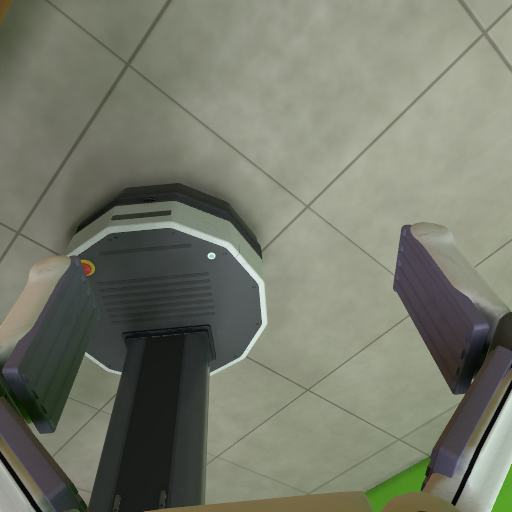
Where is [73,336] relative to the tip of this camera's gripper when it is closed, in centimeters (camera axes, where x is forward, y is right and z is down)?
(-1.7, -4.7, 1.8)

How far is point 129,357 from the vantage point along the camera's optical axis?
1.10 m

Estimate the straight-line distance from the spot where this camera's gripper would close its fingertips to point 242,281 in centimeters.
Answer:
95.3

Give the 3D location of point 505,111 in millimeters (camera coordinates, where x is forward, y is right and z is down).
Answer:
(1136, 658, -381)

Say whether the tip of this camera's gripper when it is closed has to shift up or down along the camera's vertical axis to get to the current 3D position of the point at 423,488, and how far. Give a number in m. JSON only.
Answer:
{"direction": "down", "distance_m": 0.039}

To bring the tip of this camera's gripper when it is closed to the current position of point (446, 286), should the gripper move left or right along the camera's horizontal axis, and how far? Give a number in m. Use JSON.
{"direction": "right", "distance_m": 0.050}

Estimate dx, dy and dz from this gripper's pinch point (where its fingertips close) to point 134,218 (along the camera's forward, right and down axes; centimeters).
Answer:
(86.4, -27.9, -9.2)

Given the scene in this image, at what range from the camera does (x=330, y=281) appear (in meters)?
1.43

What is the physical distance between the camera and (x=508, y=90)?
43.50 inches

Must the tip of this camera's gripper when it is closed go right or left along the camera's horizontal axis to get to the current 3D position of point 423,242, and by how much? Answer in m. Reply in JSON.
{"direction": "right", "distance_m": 0.050}

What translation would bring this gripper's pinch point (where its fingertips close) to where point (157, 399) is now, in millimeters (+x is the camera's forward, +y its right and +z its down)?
(850, -222, 324)

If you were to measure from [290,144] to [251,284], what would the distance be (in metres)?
0.39

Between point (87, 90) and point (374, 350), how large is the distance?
129.4cm

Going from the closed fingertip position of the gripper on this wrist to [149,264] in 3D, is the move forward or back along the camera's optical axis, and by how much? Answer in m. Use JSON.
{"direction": "forward", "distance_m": 0.904}

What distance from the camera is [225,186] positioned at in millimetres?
1212

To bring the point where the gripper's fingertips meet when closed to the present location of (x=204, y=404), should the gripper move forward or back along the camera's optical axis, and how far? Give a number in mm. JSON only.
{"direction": "forward", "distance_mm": 862}

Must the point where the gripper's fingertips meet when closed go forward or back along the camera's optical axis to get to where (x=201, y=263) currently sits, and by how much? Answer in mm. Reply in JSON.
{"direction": "forward", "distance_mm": 911}

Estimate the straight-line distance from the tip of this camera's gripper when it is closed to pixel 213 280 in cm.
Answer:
95.0

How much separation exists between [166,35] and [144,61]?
0.261 feet

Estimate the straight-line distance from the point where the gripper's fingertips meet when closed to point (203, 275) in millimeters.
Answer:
940
